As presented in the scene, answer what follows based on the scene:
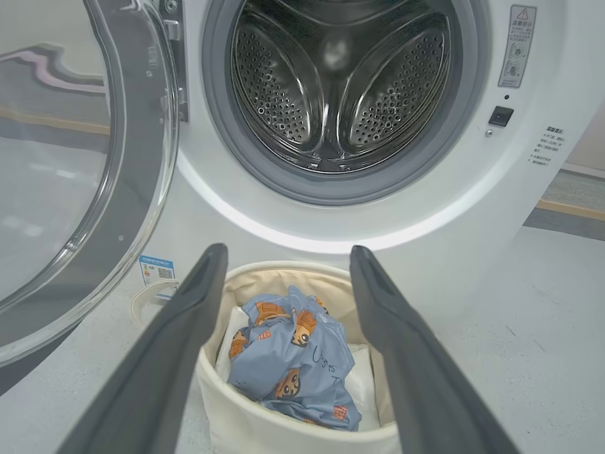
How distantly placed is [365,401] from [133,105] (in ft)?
1.634

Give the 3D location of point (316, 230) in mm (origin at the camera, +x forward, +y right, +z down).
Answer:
(513, 24, 7)

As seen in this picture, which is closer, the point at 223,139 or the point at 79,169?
the point at 79,169

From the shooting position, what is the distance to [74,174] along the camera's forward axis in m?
0.274

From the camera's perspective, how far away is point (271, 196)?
485 mm

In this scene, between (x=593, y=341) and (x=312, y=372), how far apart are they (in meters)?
0.816

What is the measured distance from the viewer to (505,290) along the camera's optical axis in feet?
2.783

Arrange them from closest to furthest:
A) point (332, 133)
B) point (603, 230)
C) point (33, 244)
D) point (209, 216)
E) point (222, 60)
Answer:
1. point (33, 244)
2. point (222, 60)
3. point (209, 216)
4. point (332, 133)
5. point (603, 230)

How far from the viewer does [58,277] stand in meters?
0.268

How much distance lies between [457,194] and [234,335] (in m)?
0.380

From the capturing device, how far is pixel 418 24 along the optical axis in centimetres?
62.1

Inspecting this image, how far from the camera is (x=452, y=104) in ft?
1.225

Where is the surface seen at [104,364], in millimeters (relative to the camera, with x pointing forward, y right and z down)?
(553, -356, 249)

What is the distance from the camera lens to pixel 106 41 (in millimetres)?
243

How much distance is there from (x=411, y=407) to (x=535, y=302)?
992mm

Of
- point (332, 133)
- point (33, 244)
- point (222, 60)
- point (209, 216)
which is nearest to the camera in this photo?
point (33, 244)

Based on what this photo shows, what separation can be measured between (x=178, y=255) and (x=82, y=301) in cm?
33.0

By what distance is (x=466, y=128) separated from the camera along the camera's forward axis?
390mm

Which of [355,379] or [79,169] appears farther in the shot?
[355,379]

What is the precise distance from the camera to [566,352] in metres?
0.711

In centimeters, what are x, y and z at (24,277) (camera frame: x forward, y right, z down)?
(25.6, -23.6, 4.3)

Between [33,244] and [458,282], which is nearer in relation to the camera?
[33,244]

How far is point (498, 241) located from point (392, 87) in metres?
0.423
